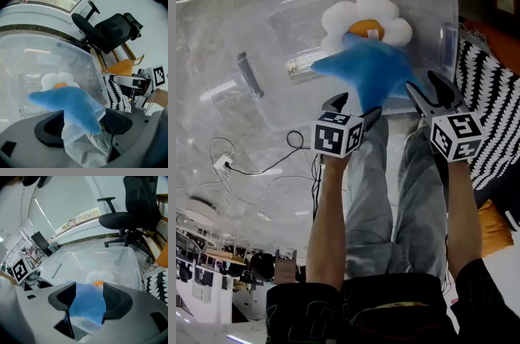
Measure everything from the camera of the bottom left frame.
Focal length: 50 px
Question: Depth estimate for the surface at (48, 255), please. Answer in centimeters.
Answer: Depth: 186.5 centimeters.

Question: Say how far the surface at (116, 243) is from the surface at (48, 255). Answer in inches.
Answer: The distance is about 92.6 inches.

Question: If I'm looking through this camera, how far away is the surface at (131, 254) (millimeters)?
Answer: Looks like 202 millimeters.

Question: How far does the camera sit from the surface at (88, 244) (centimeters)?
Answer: Estimated at 104.1 centimeters.

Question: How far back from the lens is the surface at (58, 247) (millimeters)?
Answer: Roughly 1935 millimeters from the viewpoint.

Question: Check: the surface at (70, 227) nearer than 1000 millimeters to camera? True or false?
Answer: False.

